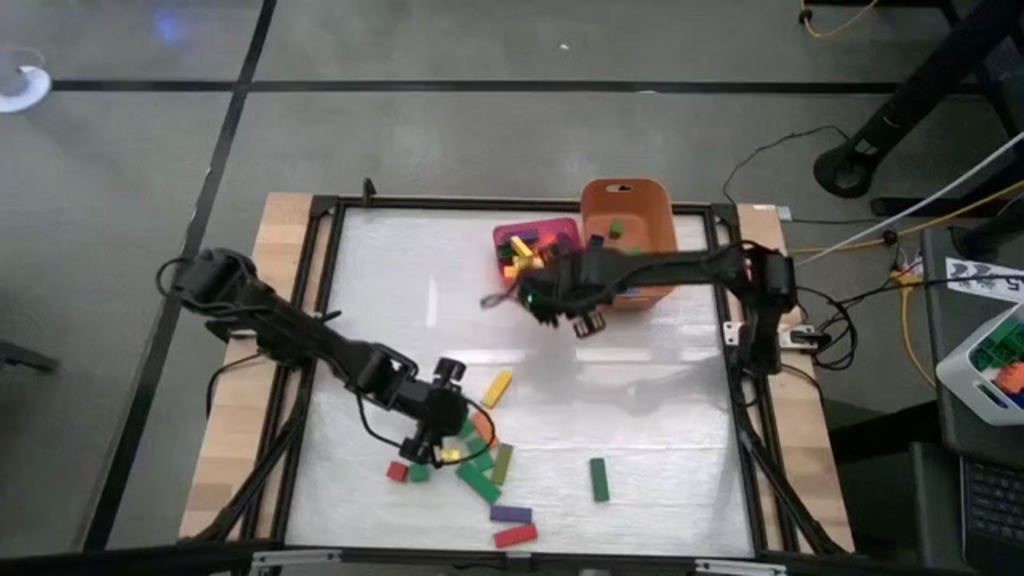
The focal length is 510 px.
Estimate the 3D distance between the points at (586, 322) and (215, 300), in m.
0.582
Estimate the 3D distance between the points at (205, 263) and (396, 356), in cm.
28.4
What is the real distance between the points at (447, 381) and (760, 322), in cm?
52.4
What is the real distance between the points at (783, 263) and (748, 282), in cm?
7.2
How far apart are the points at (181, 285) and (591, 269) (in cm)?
55.3
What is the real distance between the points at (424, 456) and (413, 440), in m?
0.033
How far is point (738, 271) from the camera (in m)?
0.672
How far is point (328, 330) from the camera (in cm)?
71.0
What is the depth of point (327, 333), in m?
0.709
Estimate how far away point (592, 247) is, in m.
0.751
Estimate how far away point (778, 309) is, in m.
0.705
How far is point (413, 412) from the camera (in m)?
0.736
